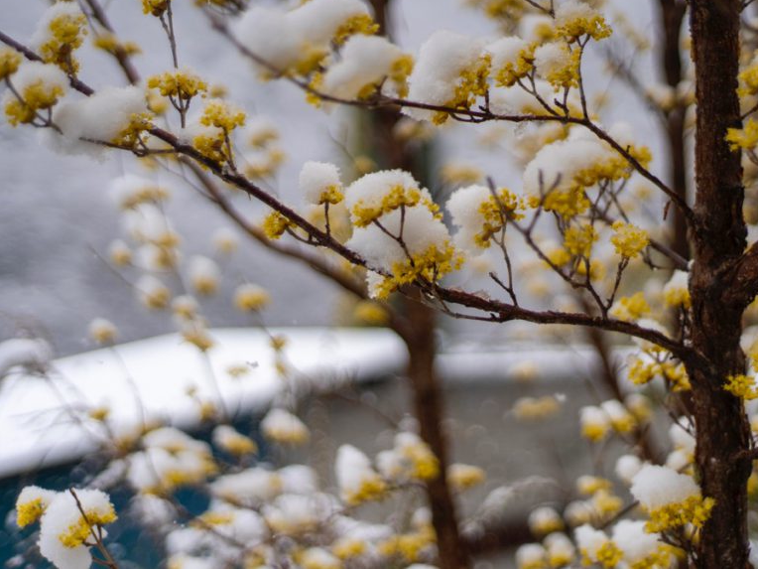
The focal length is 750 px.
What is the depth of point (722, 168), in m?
0.32
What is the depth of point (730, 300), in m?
0.31
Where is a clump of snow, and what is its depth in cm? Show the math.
Location: (297, 29)
Opposite edges: (243, 46), (367, 6)
Span in pixels = √((367 - 243)² + (46 - 6)²) = 130 px
True span ≈ 4.2 cm
Depth = focal length · true span / span in pixels = 750 · 4.2 / 130 = 24.2 cm
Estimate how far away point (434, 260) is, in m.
0.28
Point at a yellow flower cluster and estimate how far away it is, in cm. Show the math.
Location: (419, 269)
Opposite edges: (374, 289), (455, 253)
Span in pixels = √((455 - 374)² + (289 - 253)²) = 89 px
True span ≈ 3.4 cm
Depth = focal length · true span / span in pixels = 750 · 3.4 / 89 = 28.7 cm
